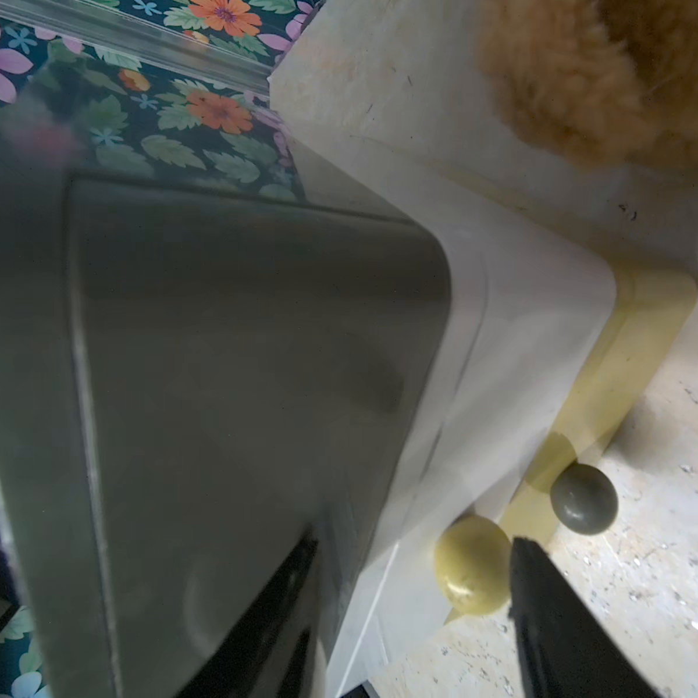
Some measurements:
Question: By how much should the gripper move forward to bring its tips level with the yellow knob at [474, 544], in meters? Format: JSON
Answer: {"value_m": 0.025}

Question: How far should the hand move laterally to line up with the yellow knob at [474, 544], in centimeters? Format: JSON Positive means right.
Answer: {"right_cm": 2.2}

